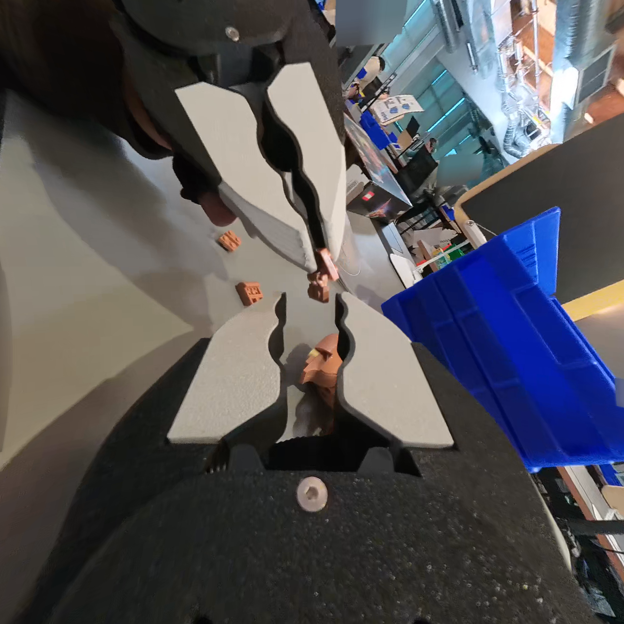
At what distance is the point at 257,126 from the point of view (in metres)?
0.116

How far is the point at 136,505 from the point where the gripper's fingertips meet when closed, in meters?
0.110

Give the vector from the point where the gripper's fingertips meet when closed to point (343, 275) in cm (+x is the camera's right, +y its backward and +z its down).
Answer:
(4.5, -22.8, -4.4)

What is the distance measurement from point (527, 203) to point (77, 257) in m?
0.728

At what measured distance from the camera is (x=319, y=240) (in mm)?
129

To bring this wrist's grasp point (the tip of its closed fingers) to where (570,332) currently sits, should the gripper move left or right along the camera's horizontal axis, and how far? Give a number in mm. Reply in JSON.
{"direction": "right", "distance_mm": 215}

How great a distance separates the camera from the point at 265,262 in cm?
26.8

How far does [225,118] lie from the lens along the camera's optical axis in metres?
0.112

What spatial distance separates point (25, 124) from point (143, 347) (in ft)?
0.531

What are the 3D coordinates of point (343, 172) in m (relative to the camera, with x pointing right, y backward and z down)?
(0.015, -0.126, -0.067)

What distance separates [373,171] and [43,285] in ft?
1.774

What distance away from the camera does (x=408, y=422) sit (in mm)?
68

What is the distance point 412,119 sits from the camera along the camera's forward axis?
14.150 feet

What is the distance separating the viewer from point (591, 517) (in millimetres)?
1184

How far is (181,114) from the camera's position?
0.108 metres

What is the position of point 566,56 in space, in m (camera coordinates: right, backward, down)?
(2.871, -2.951, -2.885)

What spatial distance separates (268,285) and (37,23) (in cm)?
20.5

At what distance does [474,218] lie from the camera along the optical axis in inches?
22.89

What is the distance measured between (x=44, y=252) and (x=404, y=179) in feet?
14.120

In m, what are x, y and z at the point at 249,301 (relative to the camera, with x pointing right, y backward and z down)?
(-0.052, -0.216, -0.009)

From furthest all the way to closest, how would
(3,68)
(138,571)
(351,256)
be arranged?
1. (351,256)
2. (3,68)
3. (138,571)

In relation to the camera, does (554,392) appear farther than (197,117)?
Yes

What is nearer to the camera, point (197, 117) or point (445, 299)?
point (197, 117)

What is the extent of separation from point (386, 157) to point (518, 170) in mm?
2355

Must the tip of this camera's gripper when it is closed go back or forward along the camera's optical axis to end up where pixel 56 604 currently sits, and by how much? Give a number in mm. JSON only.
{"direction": "back", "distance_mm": 104}

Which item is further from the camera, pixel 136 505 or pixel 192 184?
pixel 192 184

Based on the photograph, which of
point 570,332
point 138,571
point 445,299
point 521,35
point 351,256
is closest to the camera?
point 138,571
